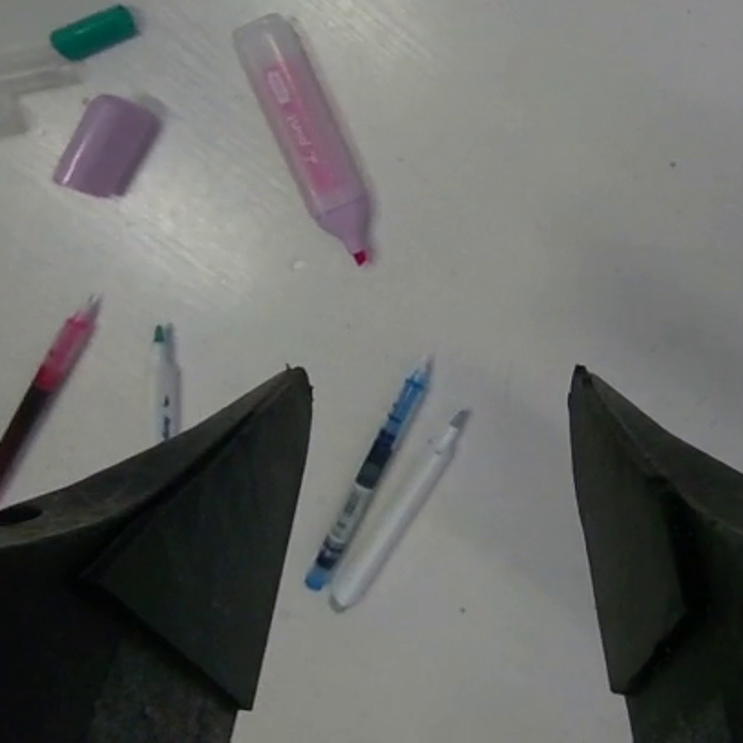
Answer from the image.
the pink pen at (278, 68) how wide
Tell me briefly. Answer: Around 2.4 cm across.
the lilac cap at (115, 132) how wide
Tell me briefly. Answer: Around 2.6 cm across.
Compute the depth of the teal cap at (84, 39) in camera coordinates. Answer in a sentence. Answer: Its depth is about 28.2 cm.
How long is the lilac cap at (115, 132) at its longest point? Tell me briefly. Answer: Approximately 4.1 cm.
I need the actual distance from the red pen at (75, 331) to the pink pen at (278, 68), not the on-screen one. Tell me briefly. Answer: Roughly 14.3 cm in a straight line.
